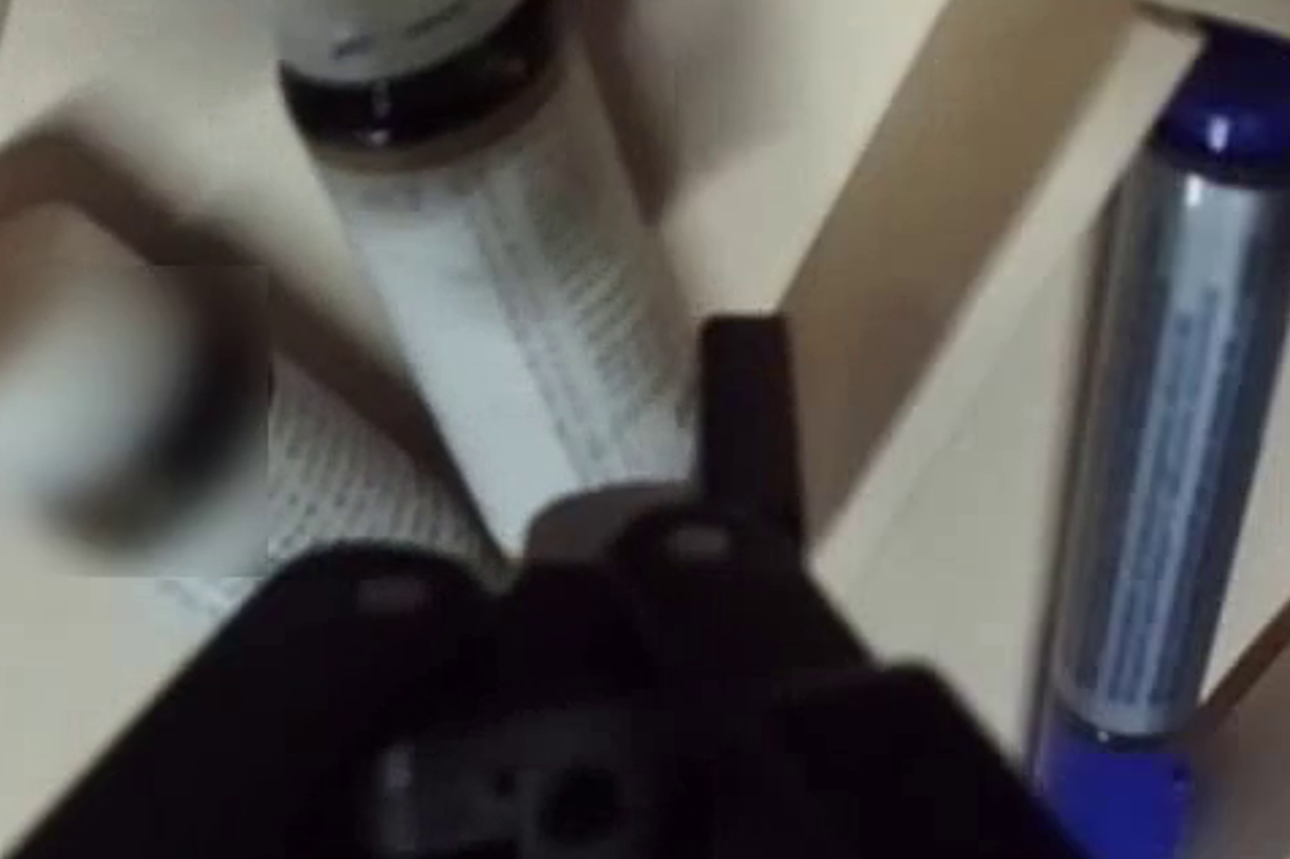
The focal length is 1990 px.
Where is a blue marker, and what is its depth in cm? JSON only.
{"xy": [1218, 201], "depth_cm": 18.2}
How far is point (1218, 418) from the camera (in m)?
0.199
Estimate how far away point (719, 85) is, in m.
0.183
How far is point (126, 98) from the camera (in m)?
0.169
